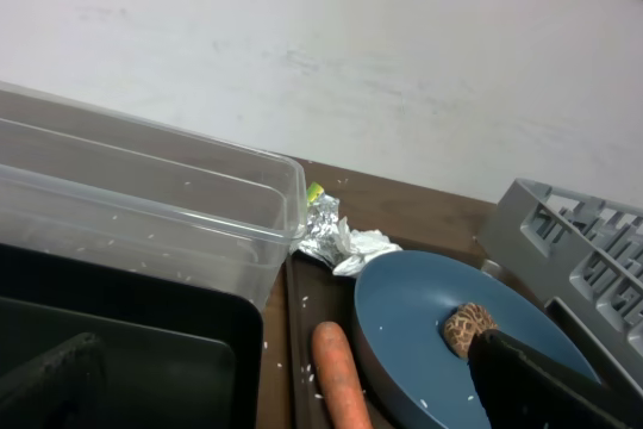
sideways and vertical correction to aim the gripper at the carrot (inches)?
right by 1.4 inches and down by 5.7 inches
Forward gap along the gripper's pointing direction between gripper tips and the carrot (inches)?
about 4.7 inches
